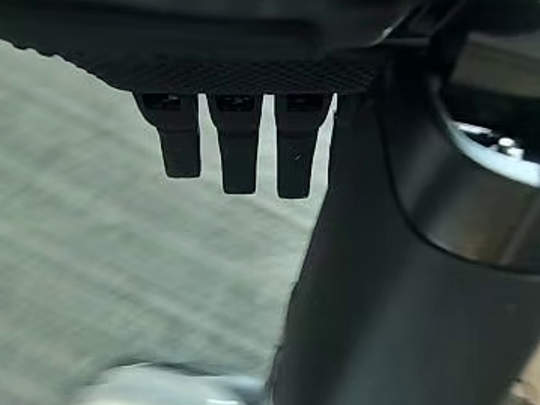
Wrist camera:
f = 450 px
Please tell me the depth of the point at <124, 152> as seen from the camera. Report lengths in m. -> About 0.645 m
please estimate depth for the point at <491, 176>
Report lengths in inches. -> About 2.5 in
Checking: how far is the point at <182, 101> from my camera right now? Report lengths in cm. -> About 12.4 cm
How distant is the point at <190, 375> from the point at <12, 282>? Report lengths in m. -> About 0.253 m
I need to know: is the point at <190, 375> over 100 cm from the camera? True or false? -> False
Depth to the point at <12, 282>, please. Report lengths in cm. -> About 58.7 cm
